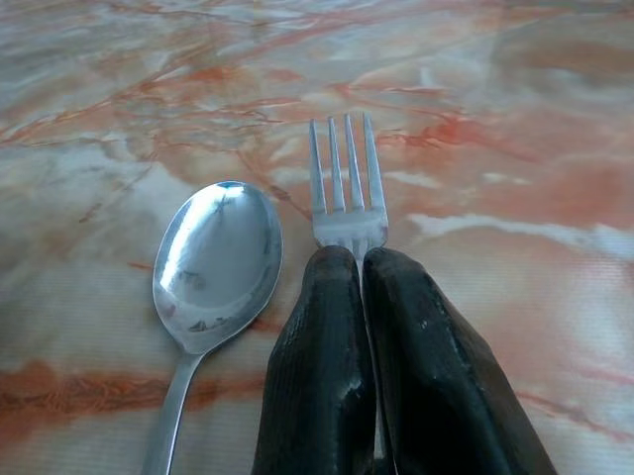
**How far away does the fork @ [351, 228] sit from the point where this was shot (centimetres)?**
13.8 cm

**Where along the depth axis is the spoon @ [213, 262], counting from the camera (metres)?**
0.120 m

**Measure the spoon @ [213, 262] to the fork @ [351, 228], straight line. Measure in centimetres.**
4.7 cm

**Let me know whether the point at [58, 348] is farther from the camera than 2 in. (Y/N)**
Y

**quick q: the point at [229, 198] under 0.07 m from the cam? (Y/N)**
N

